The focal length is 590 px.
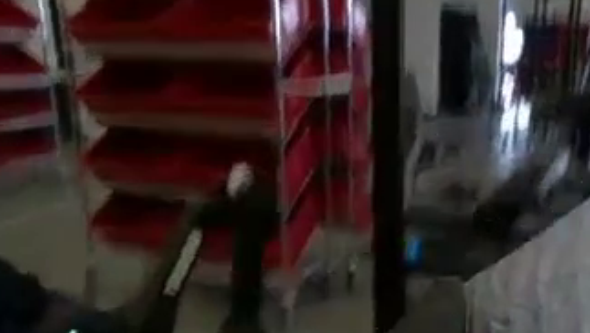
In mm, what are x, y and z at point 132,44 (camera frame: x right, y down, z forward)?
(-542, -415, 2197)

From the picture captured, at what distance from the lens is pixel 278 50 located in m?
1.999

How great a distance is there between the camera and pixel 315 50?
2178 mm

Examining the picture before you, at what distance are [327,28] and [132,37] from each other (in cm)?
66.6

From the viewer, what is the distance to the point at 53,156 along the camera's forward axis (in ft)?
11.563

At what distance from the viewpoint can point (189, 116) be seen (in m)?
2.183

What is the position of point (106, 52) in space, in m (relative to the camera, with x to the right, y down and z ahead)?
(-0.645, -0.400, 2.269)

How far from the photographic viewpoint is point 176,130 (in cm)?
226.8

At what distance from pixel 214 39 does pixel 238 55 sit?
0.091m

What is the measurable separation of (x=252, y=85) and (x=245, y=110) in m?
0.090

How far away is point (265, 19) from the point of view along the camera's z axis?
1.988 m

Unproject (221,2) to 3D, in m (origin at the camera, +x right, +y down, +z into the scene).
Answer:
(-0.228, -0.537, 2.056)

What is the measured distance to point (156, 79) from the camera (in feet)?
7.421

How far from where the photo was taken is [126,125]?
2.336 metres

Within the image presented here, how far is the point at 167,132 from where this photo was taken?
2300mm
